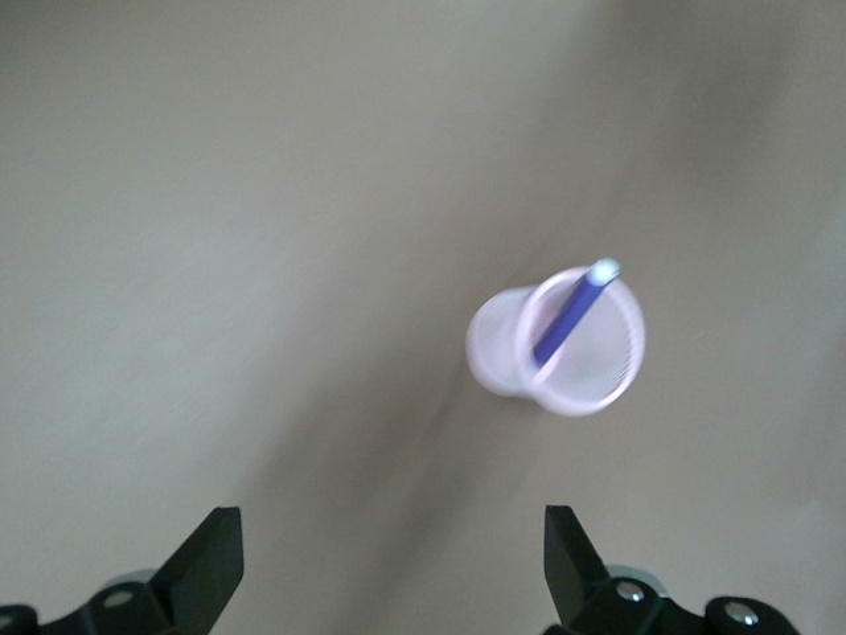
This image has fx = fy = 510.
To point the jaws dead-on at the purple pen seen at (569, 322), how much should they move horizontally and vertically in the gripper's frame? Use mm. Roughly is fine. Just the number. Use signs: + is right and up.
Answer:
(104, 48)
Left or right of the gripper: the holder seen at (557, 345)?
Answer:
right
Figure out if the end effector must move up or down in its own image frame to point at the holder seen at (557, 345).
Answer:
up
